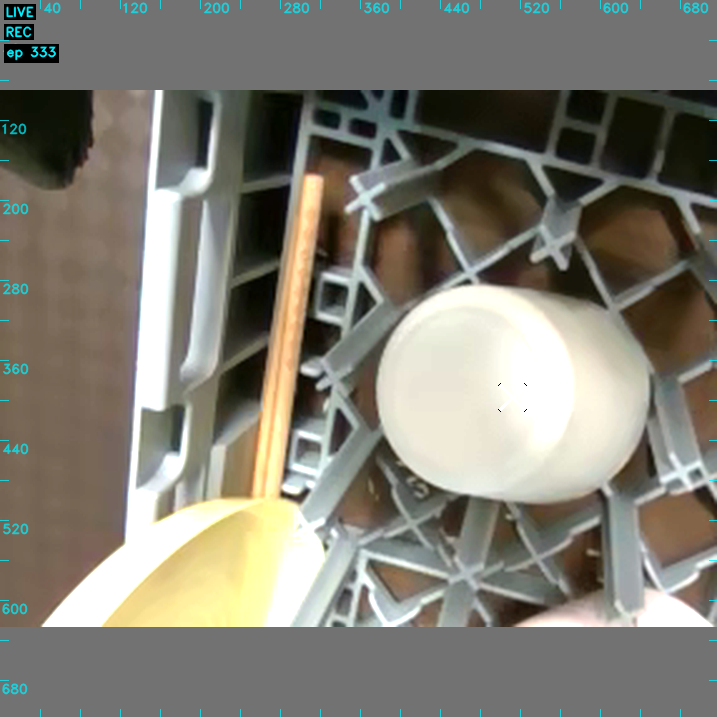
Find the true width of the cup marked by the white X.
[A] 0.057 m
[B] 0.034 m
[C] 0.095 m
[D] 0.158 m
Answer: A
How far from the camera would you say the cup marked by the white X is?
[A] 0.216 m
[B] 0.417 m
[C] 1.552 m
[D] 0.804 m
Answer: A
